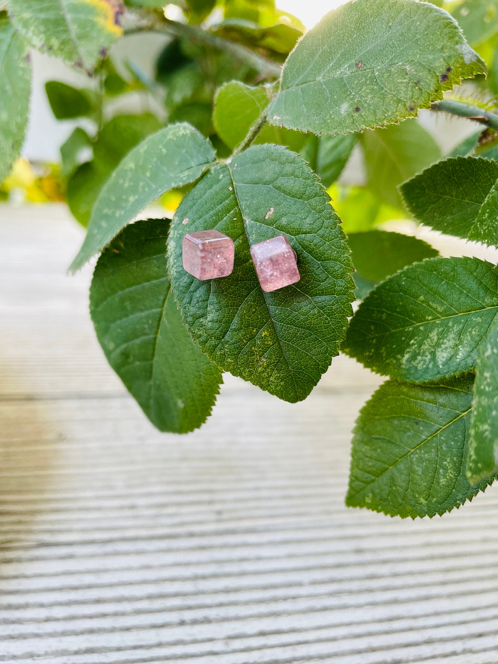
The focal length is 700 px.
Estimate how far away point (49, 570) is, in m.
0.175
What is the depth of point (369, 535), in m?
0.197
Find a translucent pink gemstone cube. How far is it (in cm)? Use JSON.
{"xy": [275, 263], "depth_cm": 12.5}
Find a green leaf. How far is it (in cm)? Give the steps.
Position in the image: (240, 300)
Edges: (250, 147), (283, 398)
Size in the image = sqrt((283 - 250)^2 + (398 - 147)^2) = 253 px
Physical size ≈ 4.7 cm
Distance = focal length * physical size / size in the image = 700 * 4.7 / 253 = 13.0 cm
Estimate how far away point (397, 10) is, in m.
0.131
